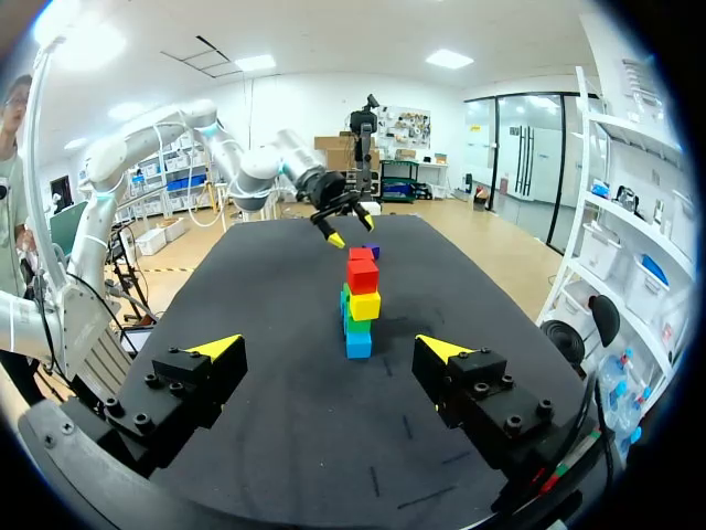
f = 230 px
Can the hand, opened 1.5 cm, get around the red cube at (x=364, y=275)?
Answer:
no
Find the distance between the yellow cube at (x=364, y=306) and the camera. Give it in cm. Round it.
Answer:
26
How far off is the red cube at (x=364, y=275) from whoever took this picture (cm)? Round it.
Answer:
26
